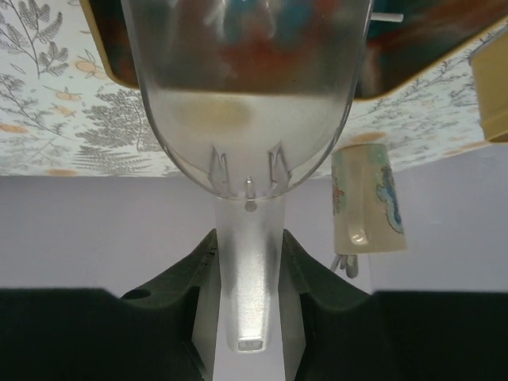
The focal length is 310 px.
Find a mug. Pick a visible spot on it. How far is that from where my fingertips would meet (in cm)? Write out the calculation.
Where the fingertips would meet: at (251, 234), depth ≈ 14.9 cm
Mug: at (367, 220), depth ≈ 37.7 cm
Ahead = object depth - fingertip depth = 37.7 - 14.9 = 22.8 cm
Right of the fingertips ≈ 13.9 cm
Down from the fingertips ≈ 1.3 cm
Total distance = √(ahead² + right² + down²) = √(22.8² + 13.9² + 1.3²) = 26.7 cm
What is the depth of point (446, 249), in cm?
57.1
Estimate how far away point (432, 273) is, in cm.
59.5
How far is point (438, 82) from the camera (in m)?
0.24
